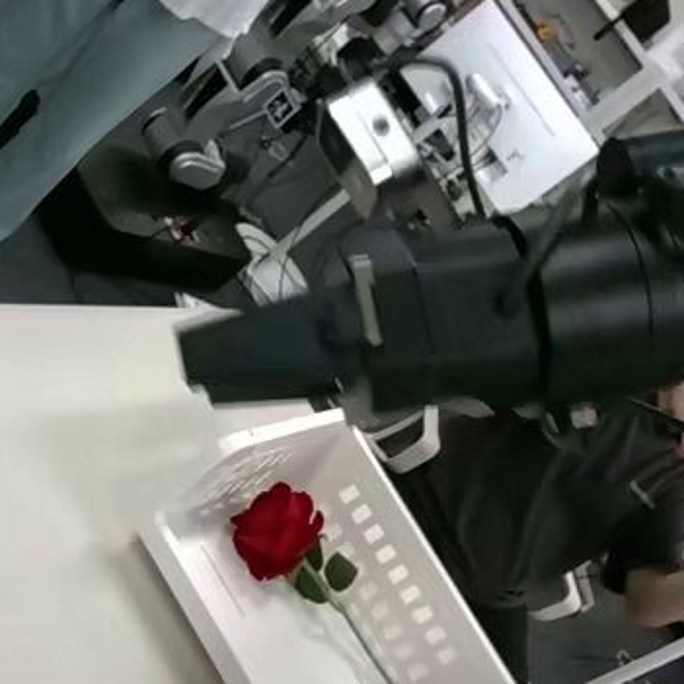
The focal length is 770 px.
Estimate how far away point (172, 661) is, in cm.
59.4
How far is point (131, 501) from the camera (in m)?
0.654
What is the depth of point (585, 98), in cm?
478.5
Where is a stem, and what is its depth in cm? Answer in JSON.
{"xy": [328, 597], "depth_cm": 76.3}
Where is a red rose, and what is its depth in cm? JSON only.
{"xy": [277, 531], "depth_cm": 70.6}
